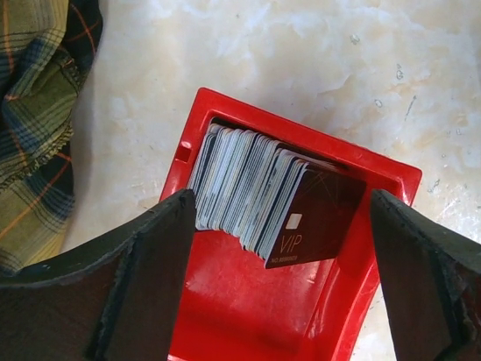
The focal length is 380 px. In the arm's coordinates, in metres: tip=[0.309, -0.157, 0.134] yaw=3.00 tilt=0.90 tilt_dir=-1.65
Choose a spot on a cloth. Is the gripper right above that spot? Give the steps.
Cloth: pixel (3, 19)
Going straight down, the gripper lands at: (287, 192)
Error right in the image ≈ -0.155 m
Error up in the image ≈ 0.092 m
Image right, in the arm's axes = (cos(yaw), sin(yaw)) = (cos(3.00), sin(3.00)) = (-0.990, 0.141)
Image up, in the arm's axes = (-sin(yaw), cos(yaw)) = (-0.141, -0.990)
Move = error right × image right + error up × image up = -0.155 × (-0.990, 0.141) + 0.092 × (-0.141, -0.990) = (0.140, -0.113) m
Target = tip + move = (0.309, -0.157) + (0.140, -0.113) = (0.449, -0.270) m
Length of the move = √(0.140² + (-0.113)²) = 0.180 m
Lined up (within 0.02 m)? 0.180 ≥ 0.02, so no
